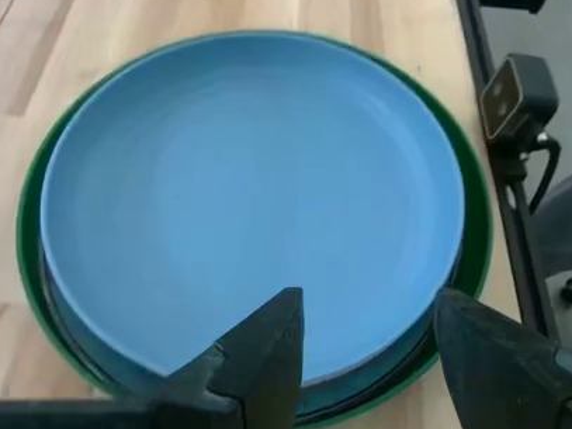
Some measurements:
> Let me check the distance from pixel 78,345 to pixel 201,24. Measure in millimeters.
Looks like 265 millimeters.
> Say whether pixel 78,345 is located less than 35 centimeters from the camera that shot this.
yes
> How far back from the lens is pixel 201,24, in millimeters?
Its depth is about 369 millimeters.
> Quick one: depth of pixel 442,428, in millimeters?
Its depth is about 223 millimeters.
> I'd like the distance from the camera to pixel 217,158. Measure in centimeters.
Roughly 25.8 centimeters from the viewpoint.
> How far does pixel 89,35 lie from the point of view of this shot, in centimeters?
Looks like 35.9 centimeters.
